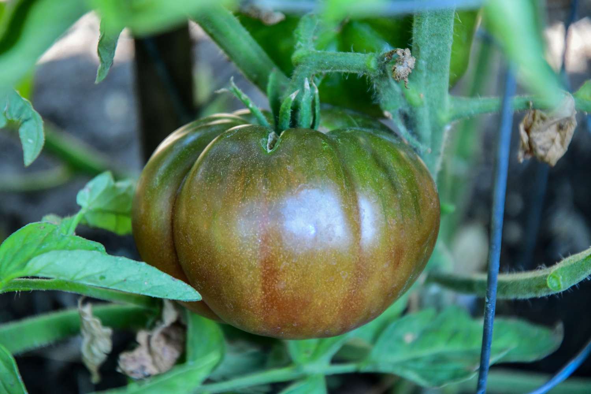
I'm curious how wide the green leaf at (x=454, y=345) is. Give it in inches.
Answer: ~1.1 in.
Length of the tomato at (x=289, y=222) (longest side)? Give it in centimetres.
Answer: ~8.6 cm.
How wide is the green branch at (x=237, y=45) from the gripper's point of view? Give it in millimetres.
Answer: ~10 mm.
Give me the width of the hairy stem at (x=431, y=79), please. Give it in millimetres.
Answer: ~11 mm.
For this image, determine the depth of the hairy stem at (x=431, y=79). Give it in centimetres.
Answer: ~26.4 cm.
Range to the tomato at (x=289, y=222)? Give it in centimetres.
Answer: ~23.7 cm.
